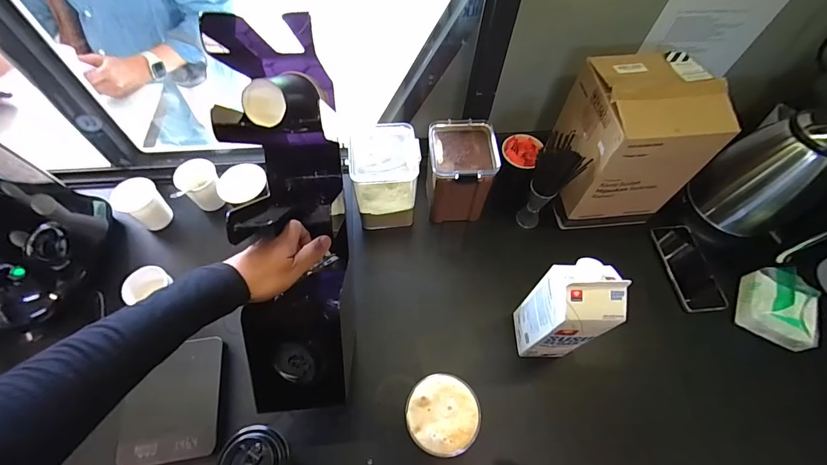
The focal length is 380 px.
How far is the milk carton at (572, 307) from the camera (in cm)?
52.0
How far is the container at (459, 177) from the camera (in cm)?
68.0
